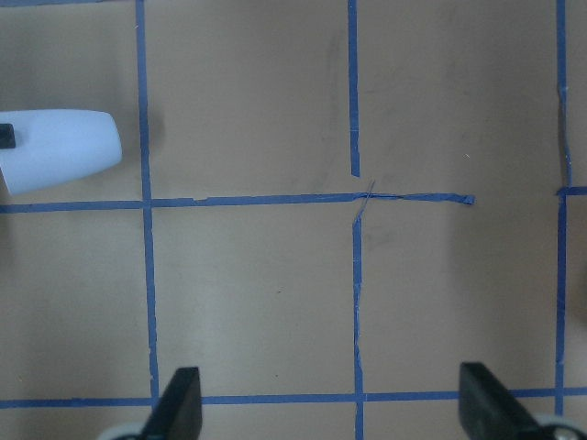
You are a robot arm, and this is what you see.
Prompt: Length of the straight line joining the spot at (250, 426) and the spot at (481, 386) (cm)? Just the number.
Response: 45.1

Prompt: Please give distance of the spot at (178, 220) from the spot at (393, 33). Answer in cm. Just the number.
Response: 32.9

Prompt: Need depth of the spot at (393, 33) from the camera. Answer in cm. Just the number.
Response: 48.6

